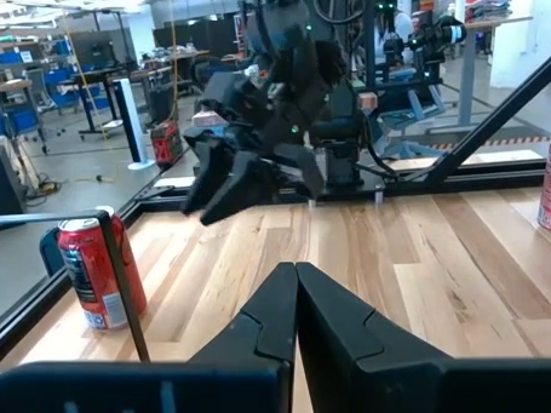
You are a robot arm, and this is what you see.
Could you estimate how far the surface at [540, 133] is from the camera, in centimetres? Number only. 351.3
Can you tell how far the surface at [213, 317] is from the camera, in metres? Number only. 0.416
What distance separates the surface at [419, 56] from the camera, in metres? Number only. 1.836
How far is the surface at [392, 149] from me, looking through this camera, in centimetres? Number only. 320.9
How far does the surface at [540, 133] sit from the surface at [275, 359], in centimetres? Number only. 421.7
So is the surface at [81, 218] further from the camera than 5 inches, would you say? Yes.
